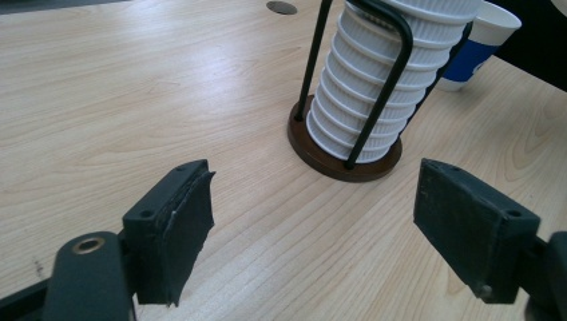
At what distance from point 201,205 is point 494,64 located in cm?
54.6

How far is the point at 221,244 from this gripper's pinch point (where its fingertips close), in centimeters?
10.1

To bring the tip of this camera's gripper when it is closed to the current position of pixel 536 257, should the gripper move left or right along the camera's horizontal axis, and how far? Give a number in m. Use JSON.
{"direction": "right", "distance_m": 0.046}

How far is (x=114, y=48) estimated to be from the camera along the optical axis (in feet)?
0.991

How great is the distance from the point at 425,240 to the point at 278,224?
0.113 meters

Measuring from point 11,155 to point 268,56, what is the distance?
255 millimetres

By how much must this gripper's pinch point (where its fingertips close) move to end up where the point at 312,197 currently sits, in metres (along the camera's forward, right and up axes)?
(0.112, 0.012, -0.021)

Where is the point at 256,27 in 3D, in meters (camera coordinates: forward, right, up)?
(0.390, -0.038, 0.180)

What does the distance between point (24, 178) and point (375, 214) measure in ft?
0.811

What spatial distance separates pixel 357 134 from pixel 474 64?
232 millimetres

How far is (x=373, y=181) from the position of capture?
9.75 inches

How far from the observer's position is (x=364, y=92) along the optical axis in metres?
0.193

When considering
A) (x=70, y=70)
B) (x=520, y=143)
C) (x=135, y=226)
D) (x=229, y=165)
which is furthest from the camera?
(x=520, y=143)

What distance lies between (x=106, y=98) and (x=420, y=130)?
1.009 feet

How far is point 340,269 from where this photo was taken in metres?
0.191

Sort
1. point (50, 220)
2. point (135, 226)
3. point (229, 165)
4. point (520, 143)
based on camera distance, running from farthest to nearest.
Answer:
point (520, 143) > point (229, 165) > point (50, 220) > point (135, 226)

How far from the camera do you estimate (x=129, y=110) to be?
0.248 metres

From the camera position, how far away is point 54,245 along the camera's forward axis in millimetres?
168

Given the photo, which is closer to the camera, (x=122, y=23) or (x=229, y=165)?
(x=229, y=165)

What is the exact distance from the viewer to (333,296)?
17.9 cm

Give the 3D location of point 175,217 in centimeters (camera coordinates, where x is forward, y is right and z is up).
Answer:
(7.1, -2.7, -1.4)

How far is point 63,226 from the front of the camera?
17.6 centimetres

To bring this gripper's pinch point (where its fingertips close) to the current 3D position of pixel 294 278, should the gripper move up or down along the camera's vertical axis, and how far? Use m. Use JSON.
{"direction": "down", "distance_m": 0.067}

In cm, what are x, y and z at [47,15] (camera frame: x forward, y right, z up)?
(32.0, -26.3, 16.2)

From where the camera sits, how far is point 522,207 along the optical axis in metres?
0.068

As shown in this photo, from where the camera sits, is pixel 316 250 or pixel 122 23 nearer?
pixel 316 250

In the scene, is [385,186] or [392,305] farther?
[385,186]
